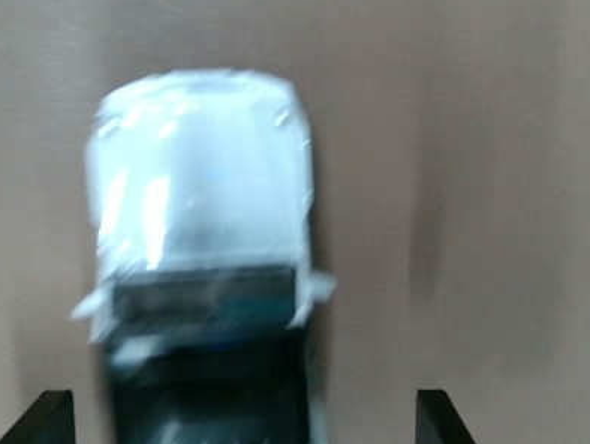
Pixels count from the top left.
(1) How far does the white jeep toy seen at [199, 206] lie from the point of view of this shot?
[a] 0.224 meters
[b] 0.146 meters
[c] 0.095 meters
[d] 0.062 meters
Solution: b
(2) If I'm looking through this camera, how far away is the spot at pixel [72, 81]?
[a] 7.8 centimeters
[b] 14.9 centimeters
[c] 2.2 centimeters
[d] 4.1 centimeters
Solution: b
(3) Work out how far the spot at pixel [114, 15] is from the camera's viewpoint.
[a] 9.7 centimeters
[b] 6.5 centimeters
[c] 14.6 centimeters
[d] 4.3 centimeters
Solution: c
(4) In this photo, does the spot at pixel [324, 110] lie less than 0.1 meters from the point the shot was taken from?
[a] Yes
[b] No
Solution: b
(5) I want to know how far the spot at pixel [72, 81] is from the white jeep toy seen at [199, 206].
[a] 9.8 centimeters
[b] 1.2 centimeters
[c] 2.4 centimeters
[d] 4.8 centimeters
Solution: d
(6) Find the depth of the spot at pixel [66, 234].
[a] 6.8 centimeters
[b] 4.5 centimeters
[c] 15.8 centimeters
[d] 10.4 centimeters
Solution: c
